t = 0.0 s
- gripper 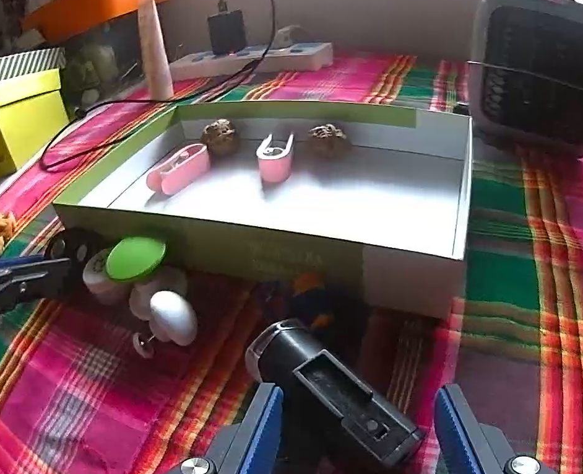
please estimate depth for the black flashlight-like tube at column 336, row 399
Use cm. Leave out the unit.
10.8
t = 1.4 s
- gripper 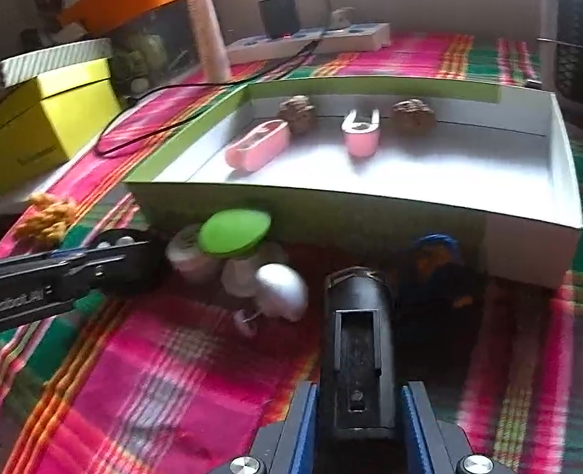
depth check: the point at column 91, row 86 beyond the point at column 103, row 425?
Yes.
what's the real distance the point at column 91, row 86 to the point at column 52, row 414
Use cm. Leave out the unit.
47.8
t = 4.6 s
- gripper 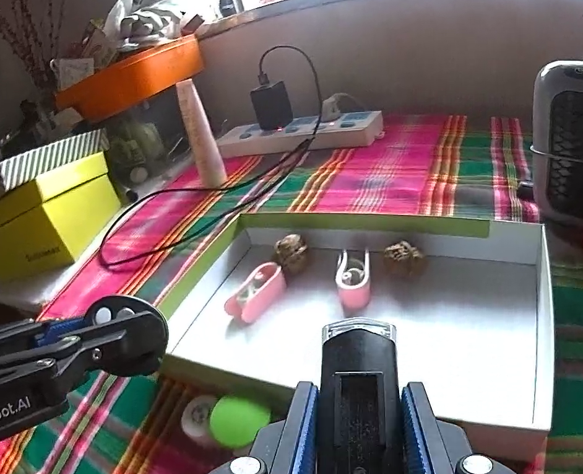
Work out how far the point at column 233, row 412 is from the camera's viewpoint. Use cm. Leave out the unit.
17.1
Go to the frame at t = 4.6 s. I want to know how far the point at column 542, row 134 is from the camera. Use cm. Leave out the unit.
22.7
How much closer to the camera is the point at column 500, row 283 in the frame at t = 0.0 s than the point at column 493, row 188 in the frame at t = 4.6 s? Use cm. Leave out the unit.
16.1
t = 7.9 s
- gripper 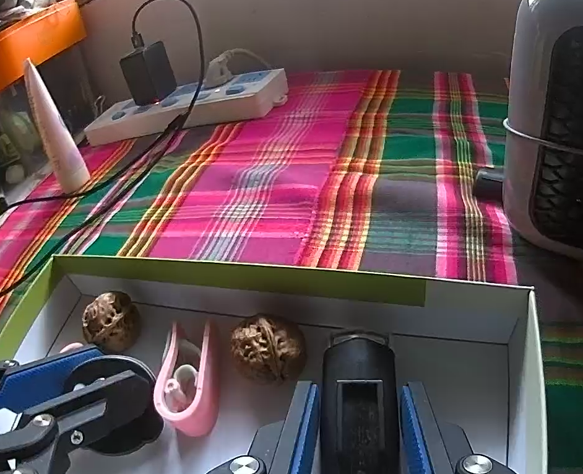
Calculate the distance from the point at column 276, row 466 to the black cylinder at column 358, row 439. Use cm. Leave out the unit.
3.1
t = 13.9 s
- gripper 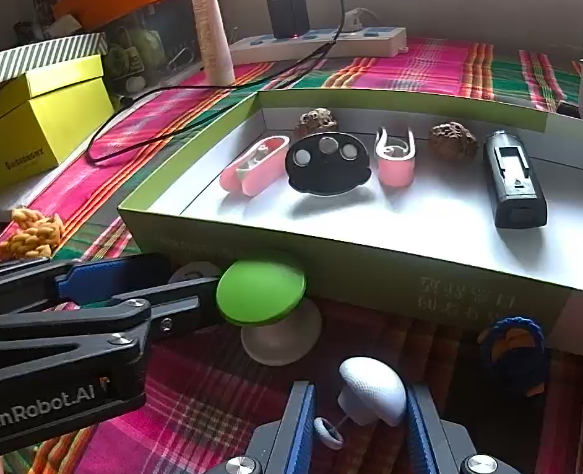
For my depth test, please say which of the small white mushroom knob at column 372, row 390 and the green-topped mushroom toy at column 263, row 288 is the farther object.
green-topped mushroom toy
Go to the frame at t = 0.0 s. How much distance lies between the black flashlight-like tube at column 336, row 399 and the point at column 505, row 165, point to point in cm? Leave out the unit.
21.7
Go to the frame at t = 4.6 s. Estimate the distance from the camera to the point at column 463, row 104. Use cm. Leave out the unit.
52.9
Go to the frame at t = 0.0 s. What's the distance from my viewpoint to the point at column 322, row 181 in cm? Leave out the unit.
24.1
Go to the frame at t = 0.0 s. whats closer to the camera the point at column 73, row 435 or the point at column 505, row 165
point at column 73, row 435
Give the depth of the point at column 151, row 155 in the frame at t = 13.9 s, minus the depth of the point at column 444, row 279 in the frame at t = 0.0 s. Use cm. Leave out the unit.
18.9
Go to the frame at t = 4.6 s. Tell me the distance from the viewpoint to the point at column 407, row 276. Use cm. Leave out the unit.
23.8
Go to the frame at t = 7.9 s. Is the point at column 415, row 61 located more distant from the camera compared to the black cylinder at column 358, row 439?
Yes.
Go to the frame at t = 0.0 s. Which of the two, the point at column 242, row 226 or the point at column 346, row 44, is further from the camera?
point at column 346, row 44
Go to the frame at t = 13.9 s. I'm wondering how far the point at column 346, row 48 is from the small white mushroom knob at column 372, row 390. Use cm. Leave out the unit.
42.6
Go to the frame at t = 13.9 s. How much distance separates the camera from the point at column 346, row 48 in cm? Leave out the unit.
42.3
